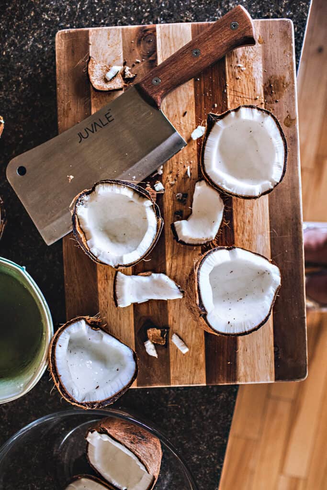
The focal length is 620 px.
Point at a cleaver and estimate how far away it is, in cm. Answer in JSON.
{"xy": [118, 133], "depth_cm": 65.6}
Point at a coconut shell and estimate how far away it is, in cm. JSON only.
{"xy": [208, 131], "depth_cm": 63.4}
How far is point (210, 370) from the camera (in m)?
0.69
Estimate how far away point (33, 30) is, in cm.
72.3
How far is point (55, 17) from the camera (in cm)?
72.2
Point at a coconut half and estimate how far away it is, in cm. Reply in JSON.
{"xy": [90, 363], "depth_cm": 66.7}
